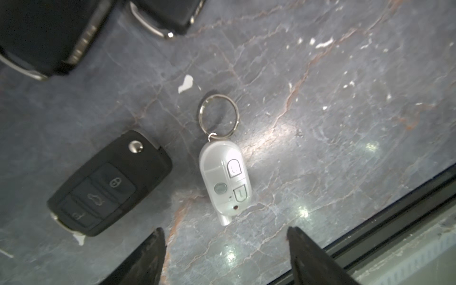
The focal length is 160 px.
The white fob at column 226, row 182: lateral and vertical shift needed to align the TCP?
left by 0.0 cm, then up by 1.9 cm
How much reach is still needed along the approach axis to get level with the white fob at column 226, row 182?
roughly 2.2 cm
